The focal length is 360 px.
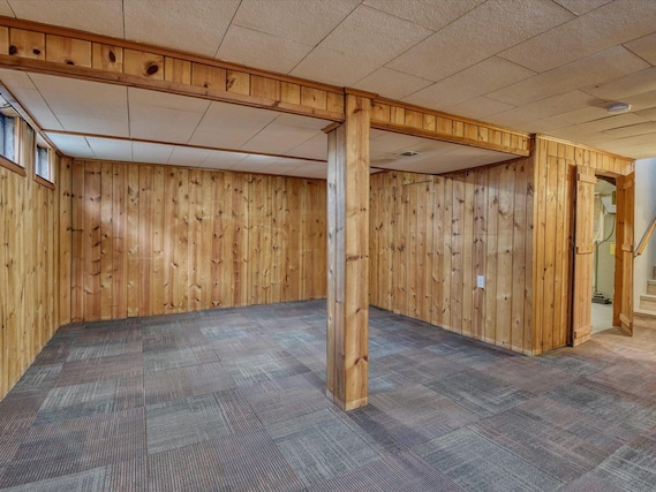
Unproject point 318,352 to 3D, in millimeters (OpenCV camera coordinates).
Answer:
(-89, 1100, 3767)

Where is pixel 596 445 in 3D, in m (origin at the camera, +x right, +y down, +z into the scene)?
(1.59, 1.18, 2.08)

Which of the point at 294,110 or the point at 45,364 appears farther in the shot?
the point at 45,364

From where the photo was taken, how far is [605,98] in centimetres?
244

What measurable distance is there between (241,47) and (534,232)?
3163mm

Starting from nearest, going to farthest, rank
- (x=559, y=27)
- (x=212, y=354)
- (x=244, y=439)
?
(x=559, y=27) → (x=244, y=439) → (x=212, y=354)

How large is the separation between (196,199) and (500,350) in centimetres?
456

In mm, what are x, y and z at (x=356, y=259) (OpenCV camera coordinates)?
(207, 97, 2544)

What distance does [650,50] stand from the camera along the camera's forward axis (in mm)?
1795

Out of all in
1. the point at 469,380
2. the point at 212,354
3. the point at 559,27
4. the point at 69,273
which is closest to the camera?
the point at 559,27

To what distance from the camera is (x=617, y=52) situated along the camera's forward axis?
1842 mm

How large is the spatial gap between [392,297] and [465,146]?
2.98m

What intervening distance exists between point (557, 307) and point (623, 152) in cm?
205

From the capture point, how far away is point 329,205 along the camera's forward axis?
2726 millimetres

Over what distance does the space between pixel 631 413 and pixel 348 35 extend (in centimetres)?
306

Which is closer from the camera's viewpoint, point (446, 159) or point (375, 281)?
point (446, 159)

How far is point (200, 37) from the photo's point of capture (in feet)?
6.05

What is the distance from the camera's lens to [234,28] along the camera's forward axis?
1750 millimetres

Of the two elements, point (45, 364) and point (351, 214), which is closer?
point (351, 214)

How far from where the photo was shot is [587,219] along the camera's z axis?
402cm

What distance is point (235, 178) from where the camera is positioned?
19.0ft

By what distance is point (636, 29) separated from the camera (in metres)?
1.63

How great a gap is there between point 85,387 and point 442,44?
3.45m
